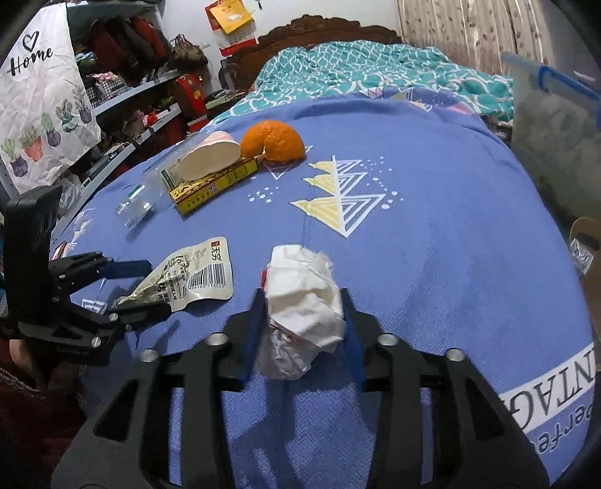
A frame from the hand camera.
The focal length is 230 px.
> depth of the spot at pixel 234,184
Reply in plain English.
From the viewpoint of this photo, the spot at pixel 234,184 is 29.8 cm away.
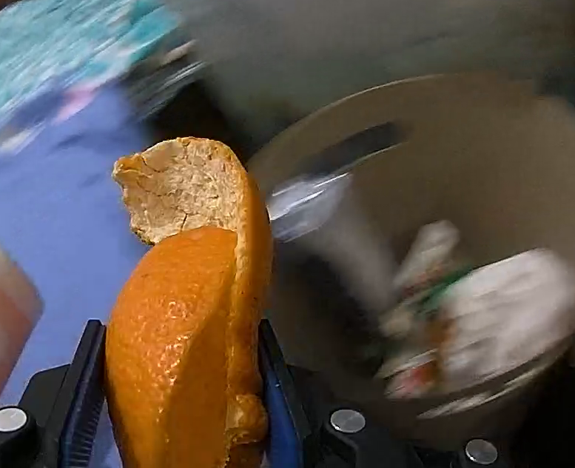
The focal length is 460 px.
> depth of the spot at pixel 58,106
Reply in plain English.
From the viewpoint of this photo, the spot at pixel 58,106 is 50.2 cm away.
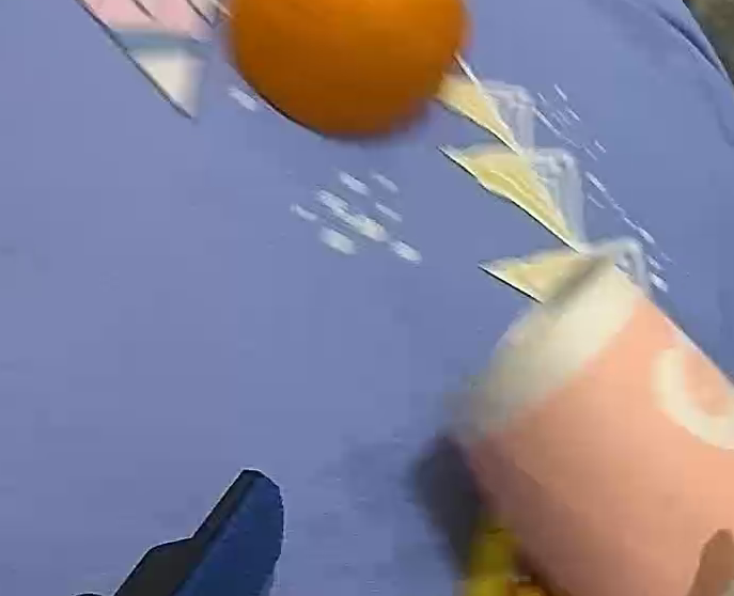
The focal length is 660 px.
> depth of the spot at pixel 411,528
Reply in plain English.
From the viewpoint of this photo, the spot at pixel 411,528 is 15.4 cm away.
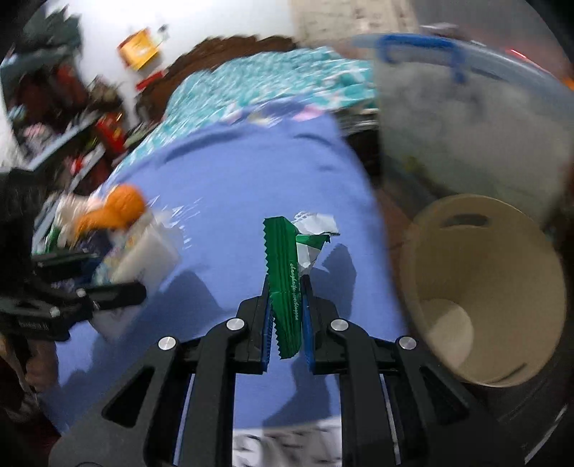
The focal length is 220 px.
> depth of the spot at pixel 474,184
Reply in plain English.
From the viewpoint of this photo, the spot at pixel 474,184 is 22.7 cm away.
